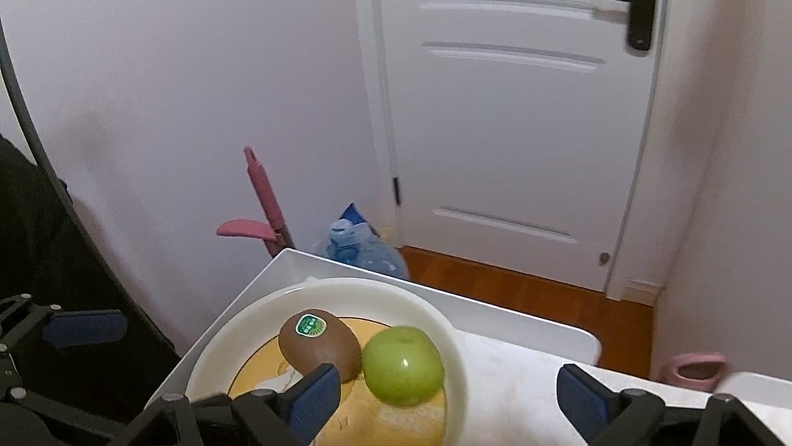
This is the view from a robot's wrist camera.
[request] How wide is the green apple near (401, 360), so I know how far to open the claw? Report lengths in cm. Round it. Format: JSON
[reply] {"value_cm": 5}
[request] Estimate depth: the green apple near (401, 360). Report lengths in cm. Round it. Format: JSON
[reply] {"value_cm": 24}
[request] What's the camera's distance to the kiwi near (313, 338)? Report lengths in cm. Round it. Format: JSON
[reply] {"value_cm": 26}
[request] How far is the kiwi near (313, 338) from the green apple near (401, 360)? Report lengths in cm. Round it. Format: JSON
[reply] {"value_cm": 7}
